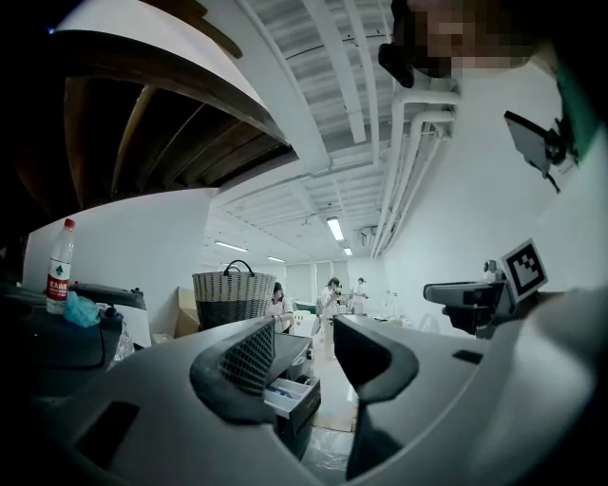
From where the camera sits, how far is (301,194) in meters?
2.00

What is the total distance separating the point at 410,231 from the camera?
2223 millimetres

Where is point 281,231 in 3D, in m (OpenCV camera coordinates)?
(-0.543, -0.369, 3.764)

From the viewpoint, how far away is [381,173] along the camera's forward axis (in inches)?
67.01

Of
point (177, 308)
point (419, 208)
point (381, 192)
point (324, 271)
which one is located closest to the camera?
point (177, 308)

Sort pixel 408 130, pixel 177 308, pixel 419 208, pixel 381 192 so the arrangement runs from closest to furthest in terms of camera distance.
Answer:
1. pixel 408 130
2. pixel 177 308
3. pixel 419 208
4. pixel 381 192

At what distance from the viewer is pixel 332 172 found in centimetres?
139.2

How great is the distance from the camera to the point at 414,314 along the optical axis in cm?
205.9

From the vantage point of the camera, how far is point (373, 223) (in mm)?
3259

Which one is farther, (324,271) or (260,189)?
(324,271)

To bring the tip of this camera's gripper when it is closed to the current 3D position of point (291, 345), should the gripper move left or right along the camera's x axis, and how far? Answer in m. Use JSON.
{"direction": "left", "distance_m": 0.072}

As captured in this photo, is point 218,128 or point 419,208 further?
point 419,208

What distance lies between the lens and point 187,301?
126.9 cm

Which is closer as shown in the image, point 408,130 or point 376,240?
point 408,130

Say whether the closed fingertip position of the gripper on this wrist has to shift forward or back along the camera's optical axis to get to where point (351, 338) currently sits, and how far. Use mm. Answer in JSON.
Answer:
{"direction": "back", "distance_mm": 25}

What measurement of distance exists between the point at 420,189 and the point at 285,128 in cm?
189.6

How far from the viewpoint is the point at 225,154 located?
1.03 m

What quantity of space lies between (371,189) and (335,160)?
984mm

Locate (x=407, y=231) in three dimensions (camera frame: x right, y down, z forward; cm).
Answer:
(202.4, -27.0, 241.3)

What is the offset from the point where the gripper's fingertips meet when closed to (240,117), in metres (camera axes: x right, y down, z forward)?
(-0.335, -0.738, 0.471)

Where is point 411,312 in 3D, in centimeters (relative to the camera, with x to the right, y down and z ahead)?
(211.5, 131.0, 222.8)

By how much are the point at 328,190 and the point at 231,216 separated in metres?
2.09

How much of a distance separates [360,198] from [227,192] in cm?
209.3

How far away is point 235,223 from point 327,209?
2.05 meters

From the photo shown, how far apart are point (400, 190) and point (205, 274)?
206.6 cm

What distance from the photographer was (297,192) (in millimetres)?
1911

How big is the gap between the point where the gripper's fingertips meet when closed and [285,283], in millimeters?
6624
